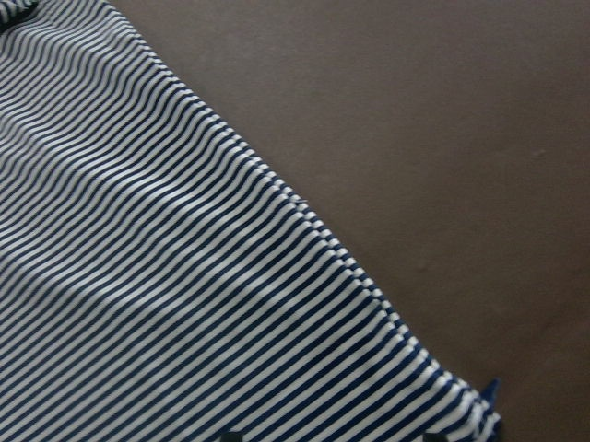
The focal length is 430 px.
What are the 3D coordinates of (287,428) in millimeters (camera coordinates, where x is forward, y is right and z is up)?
(192, -4, -94)

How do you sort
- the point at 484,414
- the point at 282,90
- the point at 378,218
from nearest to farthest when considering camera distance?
the point at 484,414 → the point at 378,218 → the point at 282,90

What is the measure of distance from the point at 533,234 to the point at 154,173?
0.651ft

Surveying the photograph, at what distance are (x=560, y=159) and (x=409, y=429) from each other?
13.7 cm

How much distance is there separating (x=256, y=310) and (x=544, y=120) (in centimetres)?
16.4

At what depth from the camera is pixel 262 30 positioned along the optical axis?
0.819ft

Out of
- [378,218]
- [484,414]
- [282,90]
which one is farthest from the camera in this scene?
[282,90]

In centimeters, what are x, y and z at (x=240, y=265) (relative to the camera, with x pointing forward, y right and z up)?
(21.8, -2.9, -2.4)

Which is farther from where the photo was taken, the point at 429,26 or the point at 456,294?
the point at 429,26

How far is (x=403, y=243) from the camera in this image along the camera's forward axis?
0.669 feet

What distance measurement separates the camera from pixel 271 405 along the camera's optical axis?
197 mm

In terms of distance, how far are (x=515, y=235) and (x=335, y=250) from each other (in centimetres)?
8.2

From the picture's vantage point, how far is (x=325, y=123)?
227 millimetres

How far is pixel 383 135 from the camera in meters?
0.218

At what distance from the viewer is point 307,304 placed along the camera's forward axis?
0.204 metres

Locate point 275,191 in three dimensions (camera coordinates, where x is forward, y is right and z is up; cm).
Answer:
(21.9, -1.1, 1.4)

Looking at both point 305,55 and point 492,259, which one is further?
point 305,55

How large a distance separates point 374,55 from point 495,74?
6.1 centimetres

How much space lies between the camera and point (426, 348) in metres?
0.192

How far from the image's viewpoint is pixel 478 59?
8.37 inches

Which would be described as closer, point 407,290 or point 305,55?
point 407,290

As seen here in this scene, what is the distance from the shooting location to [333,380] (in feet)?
0.632
